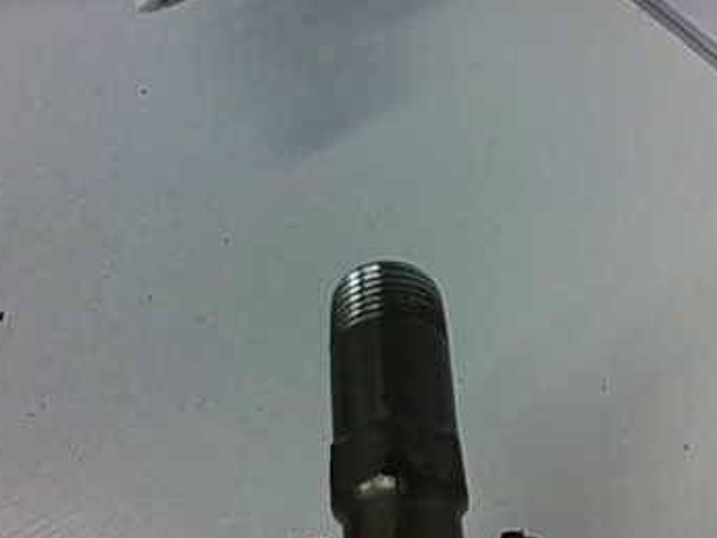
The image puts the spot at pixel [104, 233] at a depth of 40.4 centimeters.
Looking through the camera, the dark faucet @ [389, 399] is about 10.1 centimeters away.
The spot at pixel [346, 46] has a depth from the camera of 48.6 centimeters.
